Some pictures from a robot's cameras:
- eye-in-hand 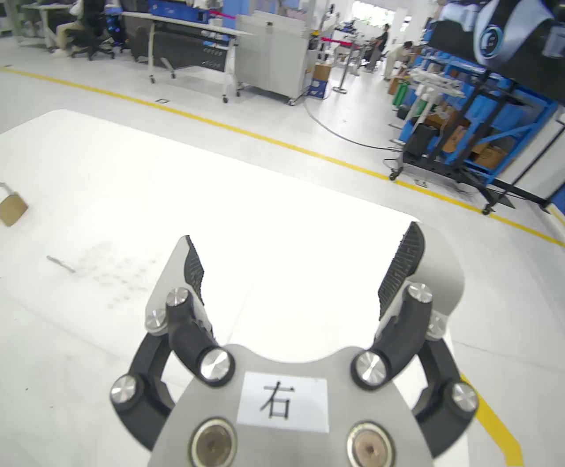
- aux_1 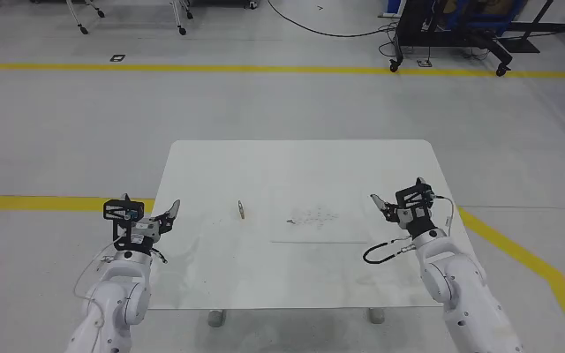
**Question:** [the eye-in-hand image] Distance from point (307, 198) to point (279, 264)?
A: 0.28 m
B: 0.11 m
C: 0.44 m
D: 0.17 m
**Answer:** D

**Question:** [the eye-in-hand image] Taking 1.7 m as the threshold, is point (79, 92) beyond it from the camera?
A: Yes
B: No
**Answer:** A

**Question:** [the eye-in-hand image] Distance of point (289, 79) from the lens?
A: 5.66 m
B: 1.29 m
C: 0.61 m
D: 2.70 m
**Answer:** D

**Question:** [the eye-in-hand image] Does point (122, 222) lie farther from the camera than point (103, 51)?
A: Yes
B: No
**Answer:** B

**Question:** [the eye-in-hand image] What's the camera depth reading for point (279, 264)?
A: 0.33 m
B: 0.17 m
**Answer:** A

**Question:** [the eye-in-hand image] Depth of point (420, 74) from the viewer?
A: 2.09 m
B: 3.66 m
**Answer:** A

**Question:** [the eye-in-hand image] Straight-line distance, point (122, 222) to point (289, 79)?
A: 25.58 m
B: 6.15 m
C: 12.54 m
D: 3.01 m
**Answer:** D

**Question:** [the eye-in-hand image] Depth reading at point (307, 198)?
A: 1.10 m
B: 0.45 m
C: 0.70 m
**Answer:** B

